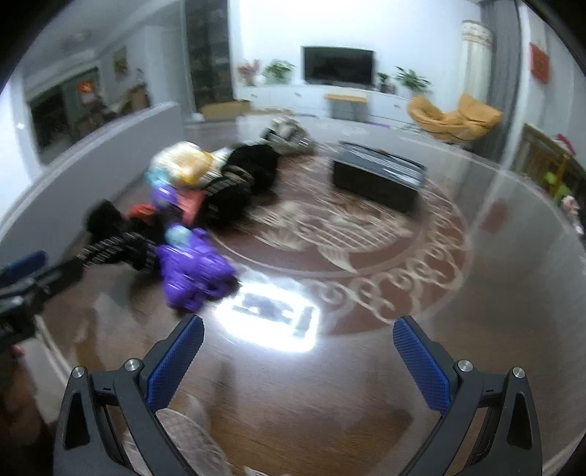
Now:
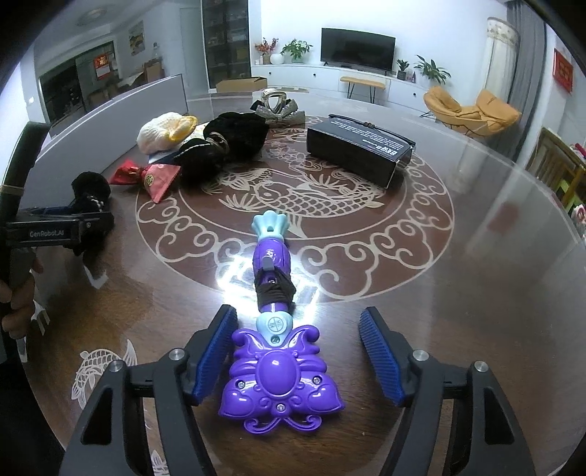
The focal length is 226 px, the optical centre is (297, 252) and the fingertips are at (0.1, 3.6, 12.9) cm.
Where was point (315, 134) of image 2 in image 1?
[337, 166]
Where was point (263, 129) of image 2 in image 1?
[276, 158]
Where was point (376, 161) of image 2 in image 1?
[398, 190]
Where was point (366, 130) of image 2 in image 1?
[381, 157]
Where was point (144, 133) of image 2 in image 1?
[158, 169]
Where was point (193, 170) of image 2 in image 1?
[227, 208]
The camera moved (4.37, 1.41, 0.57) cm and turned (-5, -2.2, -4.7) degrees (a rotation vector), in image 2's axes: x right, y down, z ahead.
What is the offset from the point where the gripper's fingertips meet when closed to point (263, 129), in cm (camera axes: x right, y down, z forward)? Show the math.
Same point in image 1: (276, 158)
Lens distortion: too large to triangulate
Depth by eye ~ 21.8 cm
Right of the camera ~ -3.6 cm
Down from the camera ~ -13.4 cm
Offset = (right, down, depth) - fingertips = (-3.6, -13.4, 21.8) - (0.1, 3.6, 12.9) = (-3.7, -17.0, 8.9) cm
Would the fingertips close on that exact spot? no
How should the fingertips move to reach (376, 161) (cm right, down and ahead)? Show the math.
Same point in image 1: (398, 190)
Lens distortion: too large to triangulate
Depth by eye ~ 19.3 cm
Right of the camera ~ 7.5 cm
Down from the camera ~ -8.6 cm
Offset = (right, down, depth) - fingertips = (7.5, -8.6, 19.3) - (0.1, 3.6, 12.9) = (7.4, -12.2, 6.4) cm
Would the fingertips close on that exact spot? no
